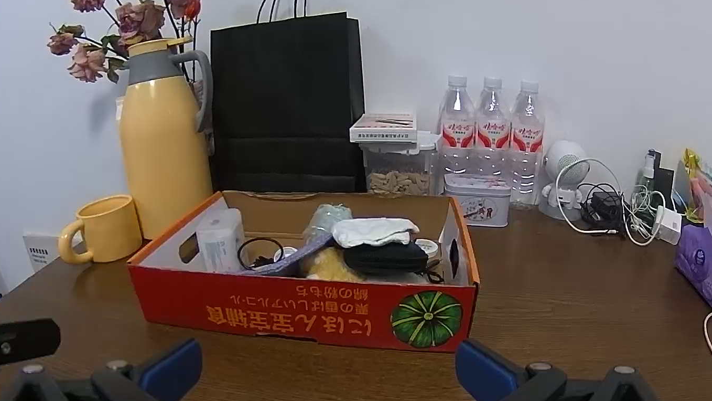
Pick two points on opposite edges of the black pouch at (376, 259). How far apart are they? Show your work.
Actual size ≈ 7.1 cm
Edges: (344, 261), (427, 256)
Size in the image = sqrt((427 - 344)^2 + (261 - 256)^2) = 83 px
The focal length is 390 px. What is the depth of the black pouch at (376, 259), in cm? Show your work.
Depth = focal length * actual size / size in the image = 390 * 7.1 / 83 = 33.4 cm
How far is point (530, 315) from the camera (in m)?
0.366
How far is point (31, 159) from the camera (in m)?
0.958
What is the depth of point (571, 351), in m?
0.308
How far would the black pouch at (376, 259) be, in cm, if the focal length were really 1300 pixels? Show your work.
Depth = focal length * actual size / size in the image = 1300 * 7.1 / 83 = 111.2 cm
